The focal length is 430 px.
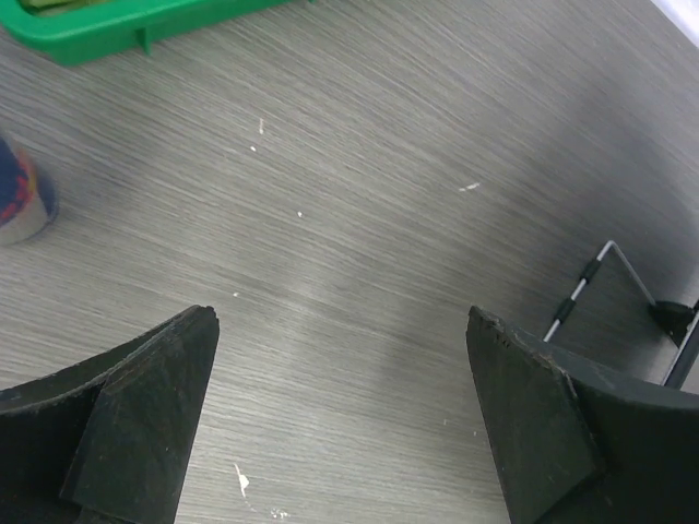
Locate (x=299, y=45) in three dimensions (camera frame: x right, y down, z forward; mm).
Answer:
(-38, -162, 314)

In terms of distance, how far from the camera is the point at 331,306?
0.32 meters

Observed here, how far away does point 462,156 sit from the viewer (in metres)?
0.37

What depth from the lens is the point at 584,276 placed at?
0.43 meters

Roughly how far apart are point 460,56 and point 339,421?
1.064 ft

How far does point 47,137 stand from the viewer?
24.7cm

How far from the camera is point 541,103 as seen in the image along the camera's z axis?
0.42 metres

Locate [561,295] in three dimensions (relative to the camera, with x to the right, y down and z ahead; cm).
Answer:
(20.7, 3.0, 41.7)

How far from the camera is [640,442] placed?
0.06 m

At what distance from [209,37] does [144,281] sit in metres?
0.17

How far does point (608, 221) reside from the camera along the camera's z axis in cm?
45.1

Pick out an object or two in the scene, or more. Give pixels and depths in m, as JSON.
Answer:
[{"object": "thin metal rod", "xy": [584, 282], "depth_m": 0.431}]

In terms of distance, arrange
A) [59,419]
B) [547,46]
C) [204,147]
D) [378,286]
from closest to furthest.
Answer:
[59,419] < [204,147] < [378,286] < [547,46]

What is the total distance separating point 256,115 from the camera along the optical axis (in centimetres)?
29.9

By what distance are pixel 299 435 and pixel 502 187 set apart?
0.27m

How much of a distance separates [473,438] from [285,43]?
351 millimetres

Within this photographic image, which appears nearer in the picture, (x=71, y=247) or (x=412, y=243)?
(x=71, y=247)

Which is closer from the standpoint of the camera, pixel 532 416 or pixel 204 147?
pixel 532 416
